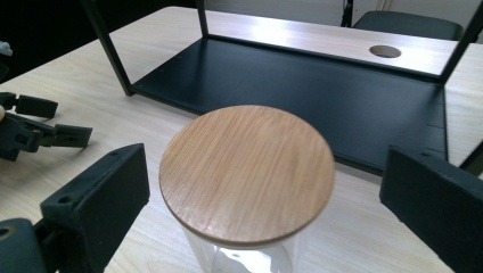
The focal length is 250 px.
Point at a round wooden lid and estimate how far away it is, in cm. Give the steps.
Pixel: (247, 166)
Edge pixels: (160, 176), (333, 176)
Apparent size = 333 - 160 = 173 px
True size ≈ 6.4 cm
Depth = focal length * true size / apparent size = 250 * 6.4 / 173 = 9.2 cm
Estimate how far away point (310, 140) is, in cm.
10.3
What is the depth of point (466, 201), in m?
0.061
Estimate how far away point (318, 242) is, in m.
0.198
